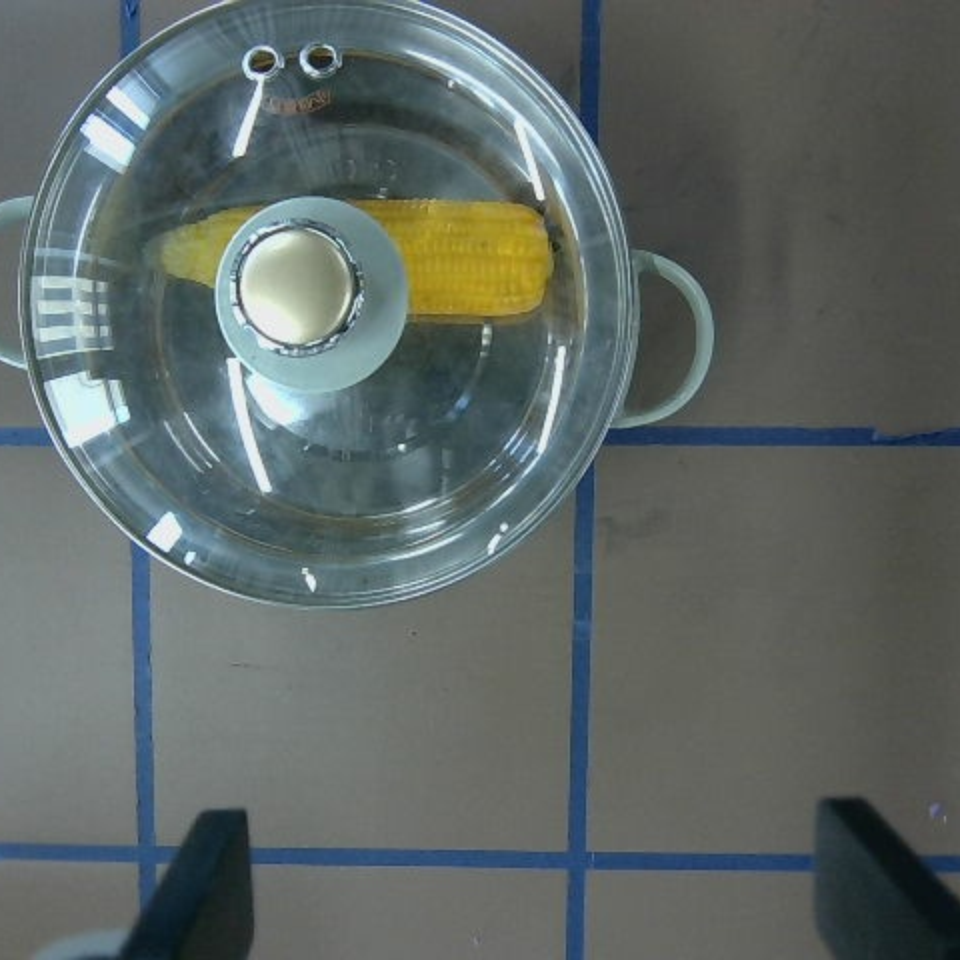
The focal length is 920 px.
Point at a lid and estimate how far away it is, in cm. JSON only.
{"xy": [329, 299], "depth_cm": 30.4}
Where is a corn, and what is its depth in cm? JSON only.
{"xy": [477, 255], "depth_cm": 39.6}
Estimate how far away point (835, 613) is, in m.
0.50
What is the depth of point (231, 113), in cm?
39.0
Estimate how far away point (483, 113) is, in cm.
37.6
